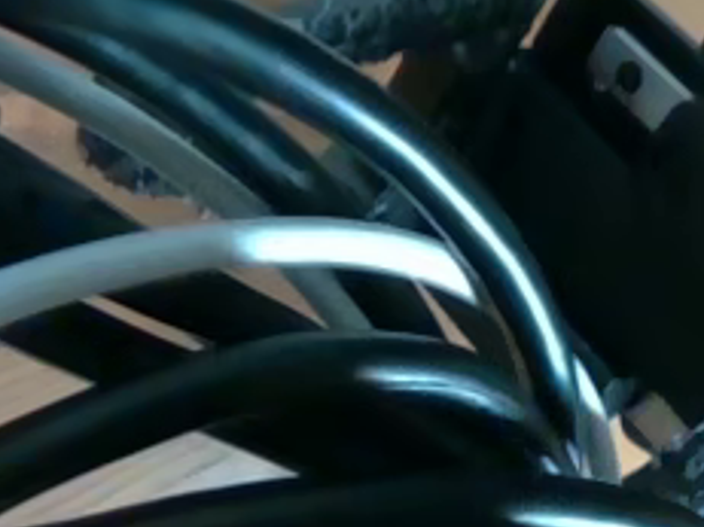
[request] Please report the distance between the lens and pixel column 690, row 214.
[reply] around 15.7 cm
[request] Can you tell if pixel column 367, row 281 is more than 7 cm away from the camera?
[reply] yes
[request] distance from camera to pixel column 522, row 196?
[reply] around 18.6 cm
